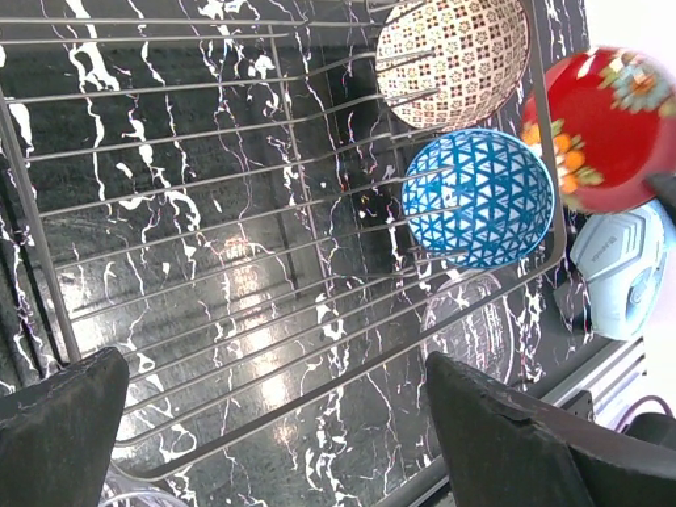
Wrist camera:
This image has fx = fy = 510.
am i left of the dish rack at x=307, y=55 yes
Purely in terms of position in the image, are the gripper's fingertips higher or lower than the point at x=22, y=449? higher
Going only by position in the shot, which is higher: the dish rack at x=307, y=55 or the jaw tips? the dish rack at x=307, y=55
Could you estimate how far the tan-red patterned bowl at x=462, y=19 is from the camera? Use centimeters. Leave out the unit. 38.0
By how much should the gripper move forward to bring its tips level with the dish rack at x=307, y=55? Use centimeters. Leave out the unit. 33.3
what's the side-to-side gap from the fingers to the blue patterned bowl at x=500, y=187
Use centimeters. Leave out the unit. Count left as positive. -16.7
